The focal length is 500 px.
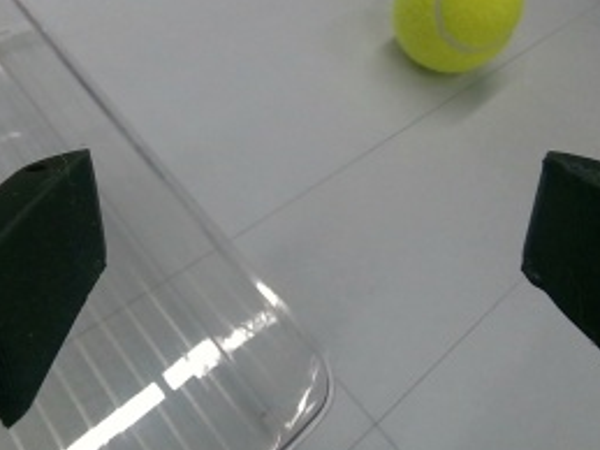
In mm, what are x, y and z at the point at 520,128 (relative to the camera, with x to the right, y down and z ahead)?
(120, -53, 278)

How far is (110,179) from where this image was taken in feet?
0.72

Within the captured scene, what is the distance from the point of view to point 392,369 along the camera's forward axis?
0.19 metres

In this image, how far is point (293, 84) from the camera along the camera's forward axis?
0.887 ft

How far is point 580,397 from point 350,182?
0.422ft

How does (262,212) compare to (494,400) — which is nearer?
(494,400)

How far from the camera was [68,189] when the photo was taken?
84 millimetres

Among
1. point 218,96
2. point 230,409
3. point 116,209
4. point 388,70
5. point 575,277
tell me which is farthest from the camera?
point 388,70

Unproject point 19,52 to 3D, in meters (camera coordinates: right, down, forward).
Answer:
(-0.145, -0.090, 0.254)

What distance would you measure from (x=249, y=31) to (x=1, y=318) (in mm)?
255

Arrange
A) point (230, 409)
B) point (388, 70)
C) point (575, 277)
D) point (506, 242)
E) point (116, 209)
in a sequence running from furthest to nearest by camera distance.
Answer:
point (388, 70) > point (506, 242) > point (116, 209) > point (230, 409) > point (575, 277)

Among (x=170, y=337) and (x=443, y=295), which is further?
(x=443, y=295)

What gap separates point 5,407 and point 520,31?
1.162 ft

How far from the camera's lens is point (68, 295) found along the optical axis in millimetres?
85

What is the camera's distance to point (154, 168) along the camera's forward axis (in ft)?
0.74

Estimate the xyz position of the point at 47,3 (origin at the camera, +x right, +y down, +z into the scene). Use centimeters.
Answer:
(-14.3, -12.6, 27.8)

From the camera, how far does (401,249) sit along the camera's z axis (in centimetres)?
22.3

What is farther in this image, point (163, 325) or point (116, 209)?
point (116, 209)

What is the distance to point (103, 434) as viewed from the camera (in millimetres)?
164

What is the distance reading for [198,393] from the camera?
0.579 feet

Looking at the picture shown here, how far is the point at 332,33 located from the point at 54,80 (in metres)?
0.16

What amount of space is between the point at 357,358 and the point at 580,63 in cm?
25.1

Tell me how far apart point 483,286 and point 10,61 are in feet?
0.83
